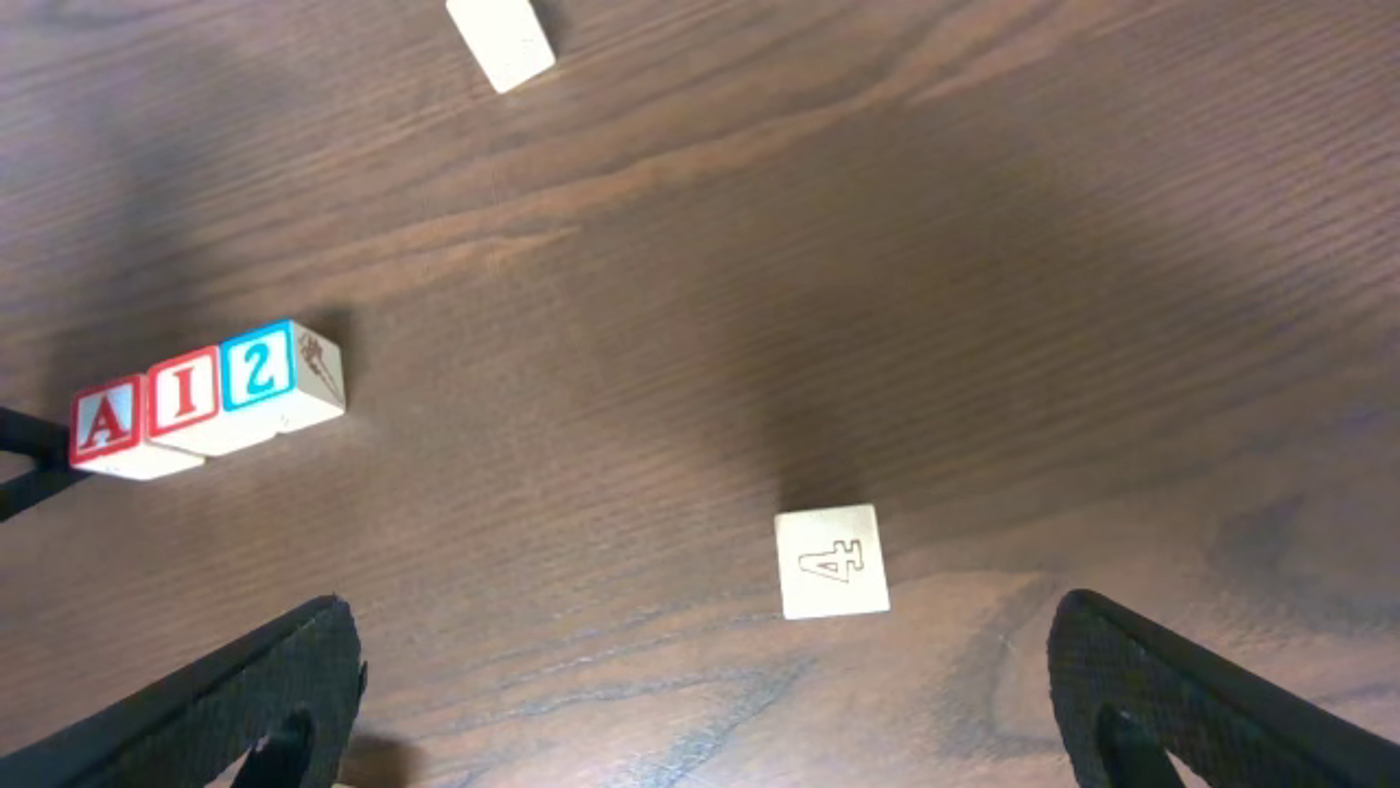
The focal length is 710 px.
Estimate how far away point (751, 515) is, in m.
0.242
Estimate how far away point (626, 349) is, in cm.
26.8
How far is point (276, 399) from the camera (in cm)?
25.2
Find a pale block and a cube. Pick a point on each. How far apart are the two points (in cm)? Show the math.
Pale block: pixel (497, 44), depth ≈ 29.5 cm
Cube: pixel (278, 362), depth ≈ 25.6 cm
Offset in the image plane ≈ 15.1 cm
Depth offset = 29.5 − 25.6 = 3.9 cm
Total distance = √(offset in the image plane² + depth offset²) = √(15.1² + 3.9²) = 15.6 cm
